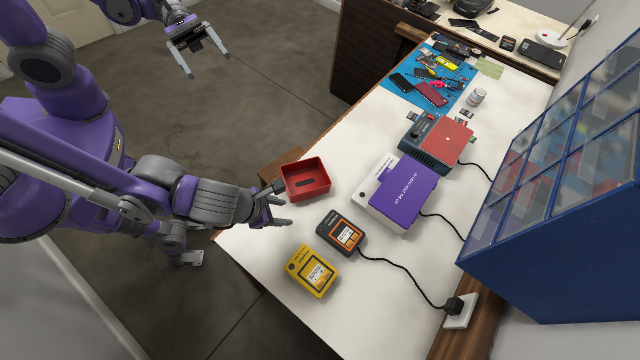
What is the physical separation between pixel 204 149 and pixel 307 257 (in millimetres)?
1385

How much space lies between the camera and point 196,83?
207.2 centimetres

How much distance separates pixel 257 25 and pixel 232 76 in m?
0.808

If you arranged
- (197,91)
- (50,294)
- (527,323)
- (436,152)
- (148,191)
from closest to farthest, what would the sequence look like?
(148,191)
(527,323)
(436,152)
(50,294)
(197,91)

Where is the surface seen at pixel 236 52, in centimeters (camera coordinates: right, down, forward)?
(-75.4, -115.1, 232.5)

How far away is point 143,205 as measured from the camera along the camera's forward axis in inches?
14.41

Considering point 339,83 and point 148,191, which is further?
point 339,83

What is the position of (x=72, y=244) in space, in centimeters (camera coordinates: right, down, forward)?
(-130.8, 34.1, 136.1)

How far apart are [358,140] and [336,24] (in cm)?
235.2

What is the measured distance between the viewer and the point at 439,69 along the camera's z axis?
46.83 inches

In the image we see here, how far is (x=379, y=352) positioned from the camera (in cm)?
59.7

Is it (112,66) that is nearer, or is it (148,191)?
(148,191)

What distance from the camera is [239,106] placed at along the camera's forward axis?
198.7 cm

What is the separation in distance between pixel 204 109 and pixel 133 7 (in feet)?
4.598

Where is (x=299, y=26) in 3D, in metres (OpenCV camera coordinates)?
(-0.210, -1.574, 2.642)

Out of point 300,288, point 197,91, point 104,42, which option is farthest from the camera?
point 104,42

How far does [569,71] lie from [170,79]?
2.526 metres

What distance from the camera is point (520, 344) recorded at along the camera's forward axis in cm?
44.6

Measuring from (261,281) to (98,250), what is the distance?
4.091ft

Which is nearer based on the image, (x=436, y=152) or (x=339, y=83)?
(x=436, y=152)

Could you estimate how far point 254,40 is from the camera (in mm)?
2444

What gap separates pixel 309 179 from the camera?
2.668 feet

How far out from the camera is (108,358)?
3.089 ft
